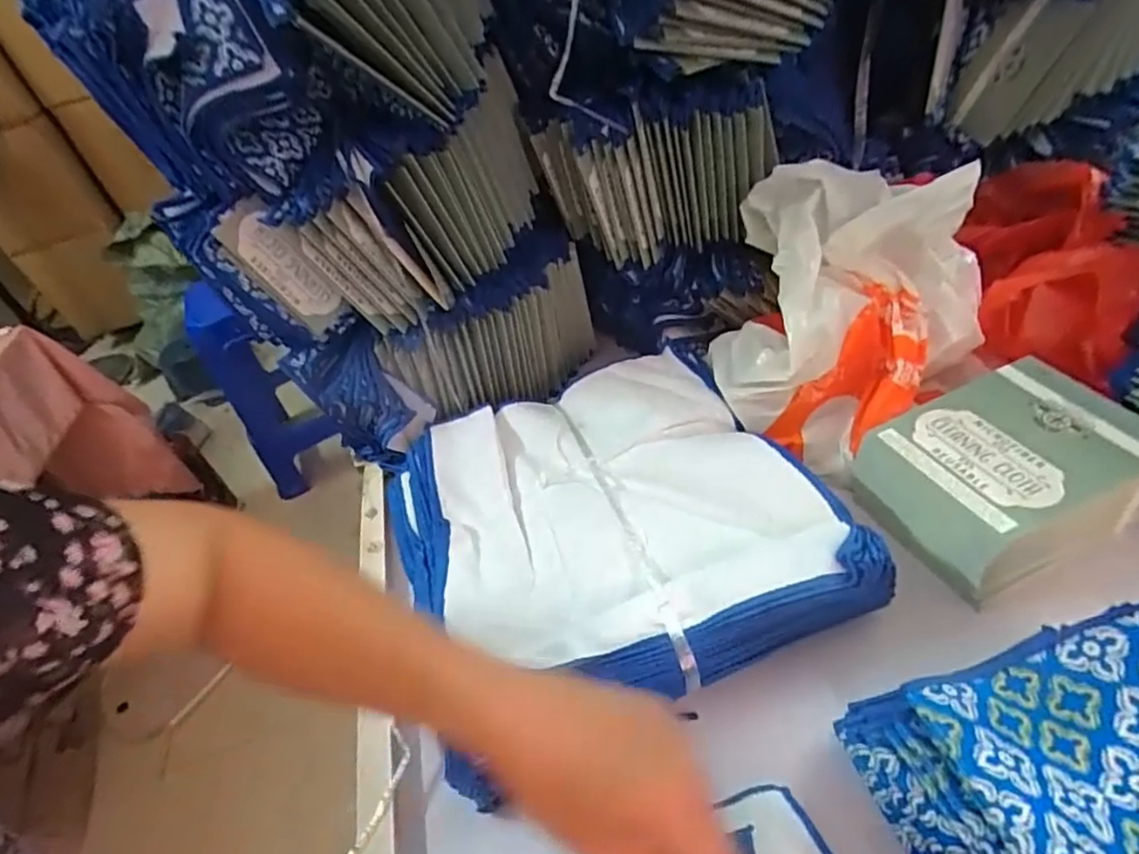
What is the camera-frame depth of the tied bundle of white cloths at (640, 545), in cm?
49.3
